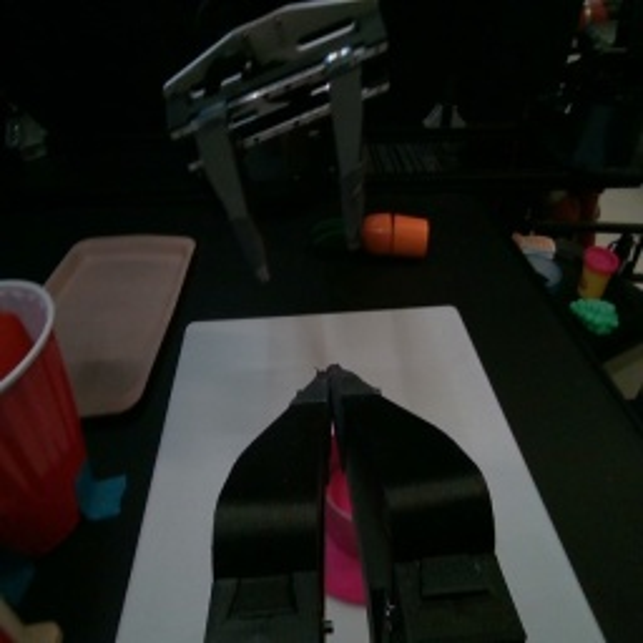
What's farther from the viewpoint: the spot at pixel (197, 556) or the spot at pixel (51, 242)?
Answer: The spot at pixel (51, 242).
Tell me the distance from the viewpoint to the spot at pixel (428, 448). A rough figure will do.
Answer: Roughly 8 cm.
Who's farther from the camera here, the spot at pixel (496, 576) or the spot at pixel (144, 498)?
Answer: The spot at pixel (144, 498).
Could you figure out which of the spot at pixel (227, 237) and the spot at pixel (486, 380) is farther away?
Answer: The spot at pixel (227, 237).
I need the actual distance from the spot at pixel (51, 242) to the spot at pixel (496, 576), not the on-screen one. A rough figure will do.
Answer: Roughly 57 cm.
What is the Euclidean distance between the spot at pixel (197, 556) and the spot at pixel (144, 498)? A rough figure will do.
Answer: Roughly 6 cm.
